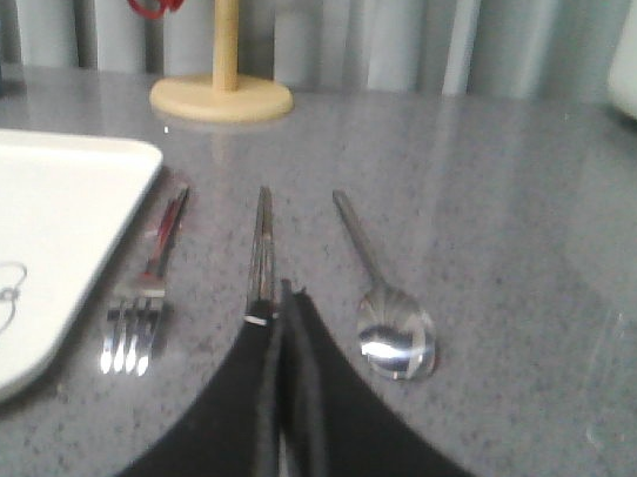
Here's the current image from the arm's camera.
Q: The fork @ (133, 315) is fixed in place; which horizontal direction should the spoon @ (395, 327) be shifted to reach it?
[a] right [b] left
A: [b]
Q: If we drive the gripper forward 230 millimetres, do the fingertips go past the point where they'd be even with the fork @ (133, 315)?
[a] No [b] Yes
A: [b]
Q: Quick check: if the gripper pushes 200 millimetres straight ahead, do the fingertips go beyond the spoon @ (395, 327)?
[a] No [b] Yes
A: [b]
